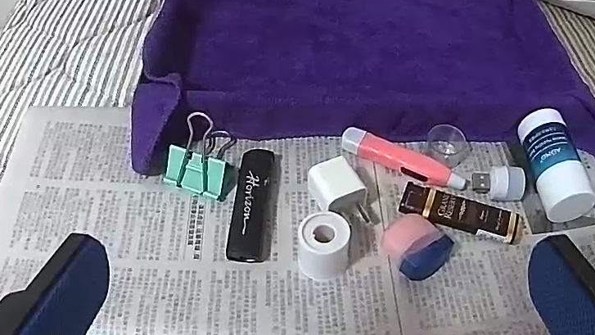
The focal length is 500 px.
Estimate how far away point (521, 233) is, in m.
0.301
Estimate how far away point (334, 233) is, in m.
0.271
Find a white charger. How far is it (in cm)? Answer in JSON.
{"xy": [337, 186], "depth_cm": 29.8}
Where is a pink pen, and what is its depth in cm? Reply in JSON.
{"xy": [398, 157], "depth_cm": 33.0}
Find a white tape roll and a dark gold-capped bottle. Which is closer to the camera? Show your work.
White tape roll: at (325, 245), depth ≈ 26.3 cm
Dark gold-capped bottle: at (460, 212), depth ≈ 30.1 cm
Depths: 26.3 < 30.1
Answer: white tape roll
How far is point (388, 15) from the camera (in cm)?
46.0
